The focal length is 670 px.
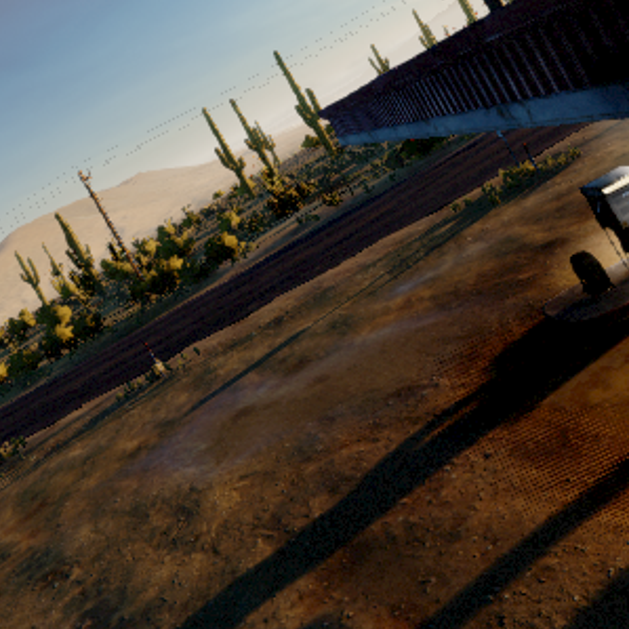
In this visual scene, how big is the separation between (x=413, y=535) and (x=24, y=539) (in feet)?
32.0

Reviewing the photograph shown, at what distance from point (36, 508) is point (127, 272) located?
136ft

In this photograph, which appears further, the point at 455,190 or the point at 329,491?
the point at 455,190

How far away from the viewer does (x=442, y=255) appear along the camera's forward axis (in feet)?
57.9

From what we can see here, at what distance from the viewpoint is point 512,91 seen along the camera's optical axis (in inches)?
186

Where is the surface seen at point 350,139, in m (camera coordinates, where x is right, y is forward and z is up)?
(0.57, 11.69, 3.04)

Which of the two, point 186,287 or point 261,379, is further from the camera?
point 186,287

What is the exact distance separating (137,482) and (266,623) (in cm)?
667

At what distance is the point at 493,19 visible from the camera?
4061 millimetres

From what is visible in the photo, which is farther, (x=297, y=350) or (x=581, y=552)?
(x=297, y=350)

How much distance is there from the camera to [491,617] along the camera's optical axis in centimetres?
708

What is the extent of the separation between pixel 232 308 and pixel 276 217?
18110 mm

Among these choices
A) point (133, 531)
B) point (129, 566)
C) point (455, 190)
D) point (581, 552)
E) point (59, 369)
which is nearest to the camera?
point (581, 552)

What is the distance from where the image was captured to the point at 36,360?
33.9 meters

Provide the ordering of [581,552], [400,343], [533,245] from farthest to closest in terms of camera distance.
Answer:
1. [533,245]
2. [400,343]
3. [581,552]

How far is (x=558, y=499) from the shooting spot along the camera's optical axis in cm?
815

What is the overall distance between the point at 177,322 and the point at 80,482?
11633 mm

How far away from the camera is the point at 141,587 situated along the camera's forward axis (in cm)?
1036

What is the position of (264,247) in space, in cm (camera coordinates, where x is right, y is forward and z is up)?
(-261, 3305, 336)

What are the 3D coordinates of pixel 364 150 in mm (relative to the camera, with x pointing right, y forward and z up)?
(3356, 48507, 11823)

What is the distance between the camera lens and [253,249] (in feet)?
108

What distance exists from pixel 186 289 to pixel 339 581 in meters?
26.1

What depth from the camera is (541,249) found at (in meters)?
14.8
